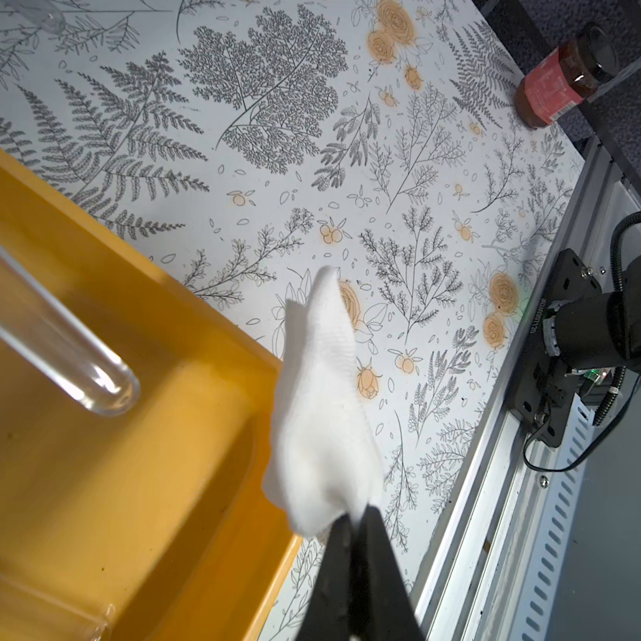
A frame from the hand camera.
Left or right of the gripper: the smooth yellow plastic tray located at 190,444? My answer: left.
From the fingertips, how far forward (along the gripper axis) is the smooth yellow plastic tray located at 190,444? The smooth yellow plastic tray located at 190,444: 8 cm.
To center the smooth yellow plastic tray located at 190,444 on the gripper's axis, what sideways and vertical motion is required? To center the smooth yellow plastic tray located at 190,444 on the tool axis, the gripper moves 9 cm left and 6 cm down.
